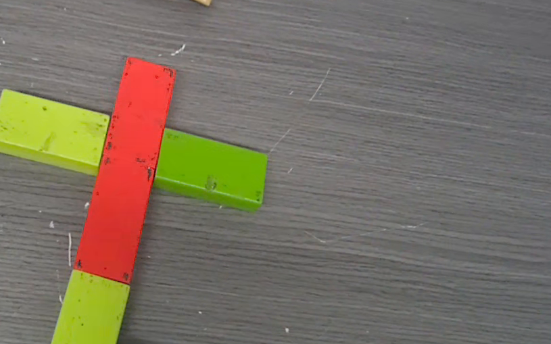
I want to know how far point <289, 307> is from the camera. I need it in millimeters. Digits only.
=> 244
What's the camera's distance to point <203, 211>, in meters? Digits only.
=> 0.246
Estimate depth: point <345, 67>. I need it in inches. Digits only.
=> 12.4
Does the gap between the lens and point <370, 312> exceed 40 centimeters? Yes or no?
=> no
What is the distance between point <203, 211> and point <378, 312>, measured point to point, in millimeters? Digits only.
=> 105
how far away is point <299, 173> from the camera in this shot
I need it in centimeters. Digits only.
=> 27.6
